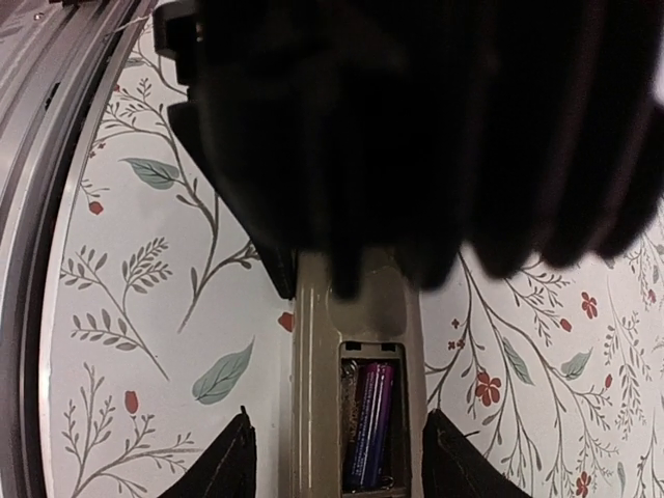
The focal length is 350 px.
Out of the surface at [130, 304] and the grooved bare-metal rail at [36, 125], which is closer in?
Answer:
surface at [130, 304]
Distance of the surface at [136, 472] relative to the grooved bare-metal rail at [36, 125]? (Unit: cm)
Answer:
19.1
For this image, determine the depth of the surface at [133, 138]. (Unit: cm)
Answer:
15.7
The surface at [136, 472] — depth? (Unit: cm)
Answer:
9.6
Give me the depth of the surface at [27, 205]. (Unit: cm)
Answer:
12.9
